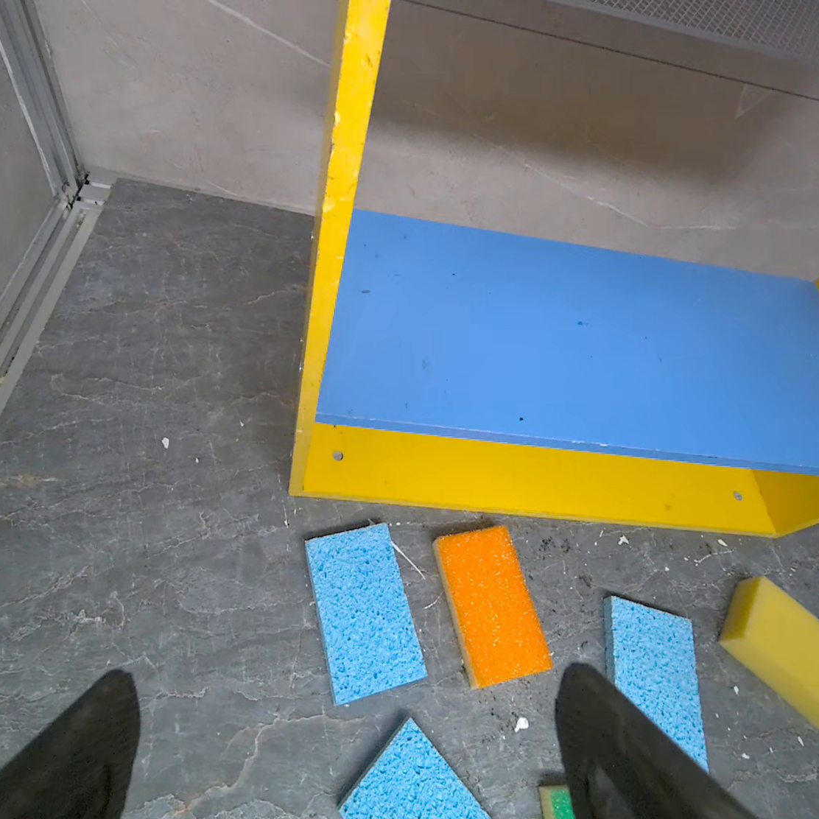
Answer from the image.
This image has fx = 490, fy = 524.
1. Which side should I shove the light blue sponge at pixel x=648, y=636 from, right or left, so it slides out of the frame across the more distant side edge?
right
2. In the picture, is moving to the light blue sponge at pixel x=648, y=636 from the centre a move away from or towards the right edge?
towards
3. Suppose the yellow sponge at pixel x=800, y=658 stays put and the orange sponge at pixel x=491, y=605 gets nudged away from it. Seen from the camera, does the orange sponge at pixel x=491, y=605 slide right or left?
left
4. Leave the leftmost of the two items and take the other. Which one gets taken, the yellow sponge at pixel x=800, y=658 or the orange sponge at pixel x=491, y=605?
the yellow sponge
